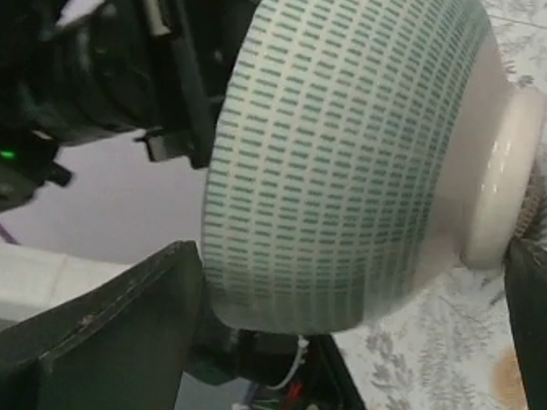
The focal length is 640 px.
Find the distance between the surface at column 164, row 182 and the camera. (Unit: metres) approximately 0.849 m
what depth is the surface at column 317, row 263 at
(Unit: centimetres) approximately 12.7 cm
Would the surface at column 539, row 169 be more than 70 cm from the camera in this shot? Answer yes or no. no
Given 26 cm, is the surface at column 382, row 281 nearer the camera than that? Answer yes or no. yes
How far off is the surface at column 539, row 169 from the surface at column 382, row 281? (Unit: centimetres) approximately 34.8 cm
